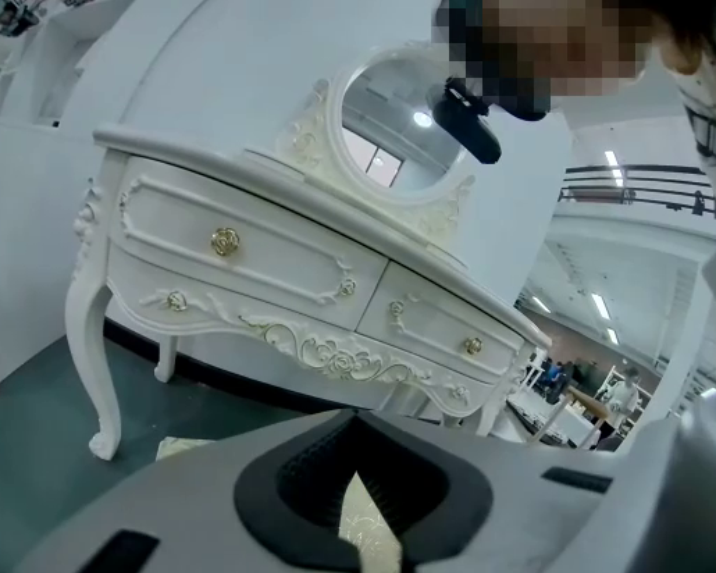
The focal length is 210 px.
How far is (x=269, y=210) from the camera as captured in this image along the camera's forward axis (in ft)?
0.755

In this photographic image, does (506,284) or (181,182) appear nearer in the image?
(181,182)

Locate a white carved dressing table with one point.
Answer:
[302,259]

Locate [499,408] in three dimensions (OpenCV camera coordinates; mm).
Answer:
(376, 311, 436)

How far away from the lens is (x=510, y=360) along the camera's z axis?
372 millimetres

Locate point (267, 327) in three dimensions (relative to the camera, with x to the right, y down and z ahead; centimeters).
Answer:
(-12.4, 5.5, 27.0)

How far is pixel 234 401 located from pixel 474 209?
3.954 feet

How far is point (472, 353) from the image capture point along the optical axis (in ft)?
1.084

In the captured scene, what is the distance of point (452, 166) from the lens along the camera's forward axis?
0.680 metres

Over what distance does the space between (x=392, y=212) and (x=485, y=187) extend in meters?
0.423

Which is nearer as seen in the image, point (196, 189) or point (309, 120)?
point (196, 189)

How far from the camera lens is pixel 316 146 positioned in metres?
0.562

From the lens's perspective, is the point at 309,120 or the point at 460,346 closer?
the point at 460,346

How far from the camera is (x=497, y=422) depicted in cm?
65.3

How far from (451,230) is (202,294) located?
0.758 meters

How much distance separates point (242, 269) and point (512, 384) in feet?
2.052

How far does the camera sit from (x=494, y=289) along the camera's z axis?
0.869m

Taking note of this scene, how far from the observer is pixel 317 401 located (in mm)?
813
